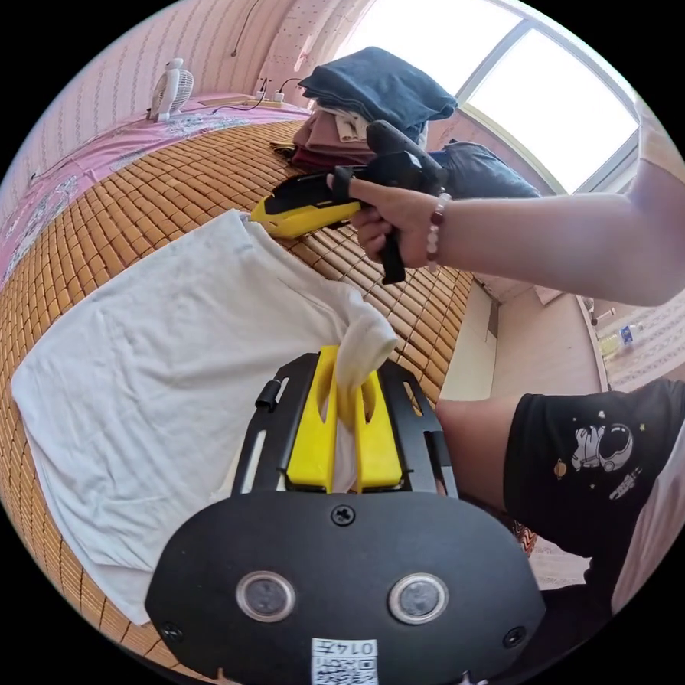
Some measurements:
1. Need depth of the surface at (167, 283) from the camera. [meters]
0.194 metres
2. Roughly how much farther back than the surface at (399, 207) is the surface at (288, 327) (meters)?
0.051 metres
3. Distance of the surface at (399, 207) relative to the surface at (207, 393) (meters)?
0.245 metres
4. quick check: the surface at (207, 393) or the surface at (249, 357) closer to cam?
the surface at (207, 393)
5. Work out how far the surface at (406, 350) is from the camera's viewpoint. [meters]
0.267 metres
6. Between the surface at (288, 327) and the surface at (282, 458), what's the distance (meters)?
0.173 metres
7. I want to know how far the surface at (249, 357) is from the surface at (406, 350). [meters]
0.184 metres
8. Give me the depth of the surface at (282, 458). [meters]
0.064 metres
